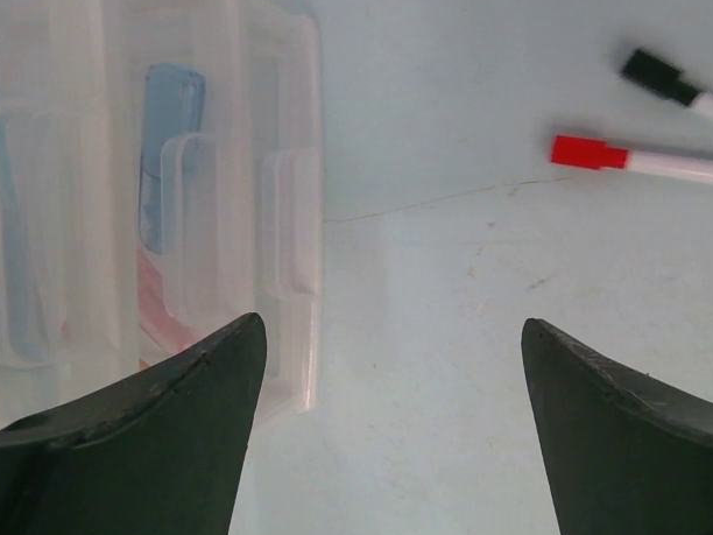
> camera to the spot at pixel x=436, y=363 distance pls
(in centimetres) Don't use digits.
twenty-eight centimetres
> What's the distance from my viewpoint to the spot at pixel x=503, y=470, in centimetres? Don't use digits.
twenty-six centimetres
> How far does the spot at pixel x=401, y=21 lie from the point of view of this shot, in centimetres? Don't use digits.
twenty-six centimetres
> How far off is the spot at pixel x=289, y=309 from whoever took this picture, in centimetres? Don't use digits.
thirty-one centimetres
